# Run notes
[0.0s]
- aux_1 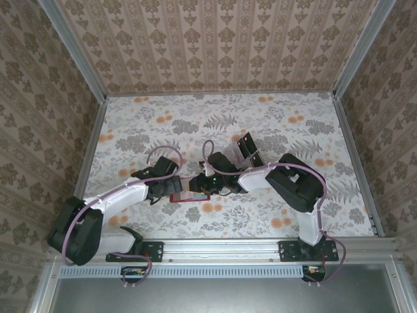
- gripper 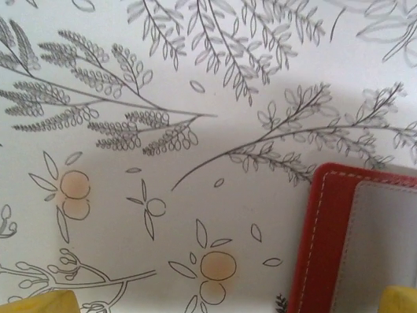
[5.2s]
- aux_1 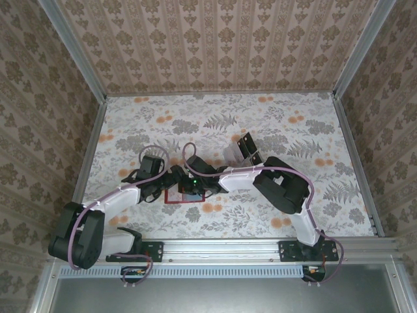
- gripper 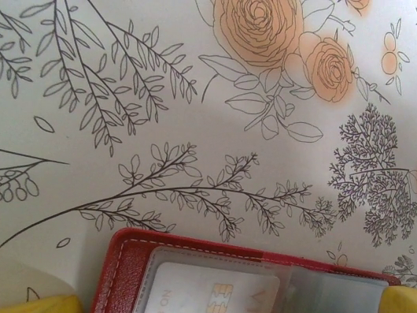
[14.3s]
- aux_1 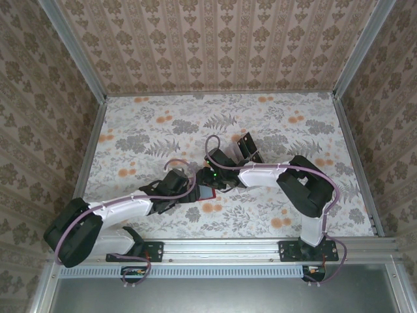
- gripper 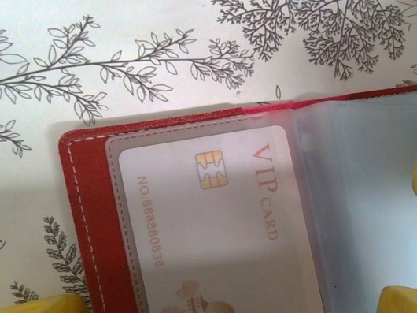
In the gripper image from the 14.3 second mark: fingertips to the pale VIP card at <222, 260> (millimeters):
13
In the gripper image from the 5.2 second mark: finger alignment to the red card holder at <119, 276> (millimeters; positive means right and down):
-35, -5
